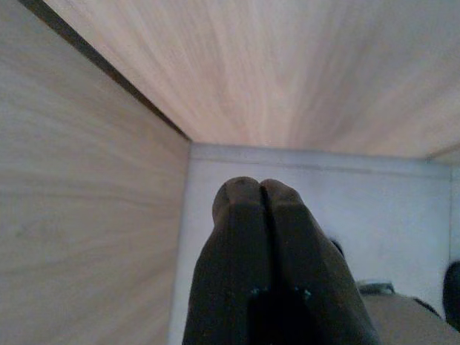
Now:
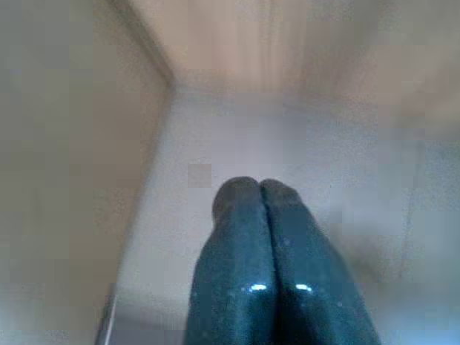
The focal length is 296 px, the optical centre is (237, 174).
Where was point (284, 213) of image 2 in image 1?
on the gripper
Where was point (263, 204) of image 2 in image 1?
on the gripper
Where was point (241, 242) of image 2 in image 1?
on the gripper
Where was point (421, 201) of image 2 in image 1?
out of view
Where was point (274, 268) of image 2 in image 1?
on the gripper
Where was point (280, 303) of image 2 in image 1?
on the gripper
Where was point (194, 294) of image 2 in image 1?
on the gripper
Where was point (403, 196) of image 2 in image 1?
out of view
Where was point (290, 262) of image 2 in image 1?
on the gripper
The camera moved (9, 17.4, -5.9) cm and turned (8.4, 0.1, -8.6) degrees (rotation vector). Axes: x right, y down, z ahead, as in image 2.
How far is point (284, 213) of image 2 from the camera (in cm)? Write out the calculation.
In image 1: it moves with the camera, so can't triangulate
Depth: about 6.9 cm
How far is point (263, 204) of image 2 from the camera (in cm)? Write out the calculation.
In image 1: it moves with the camera, so can't triangulate
Depth: about 7.3 cm
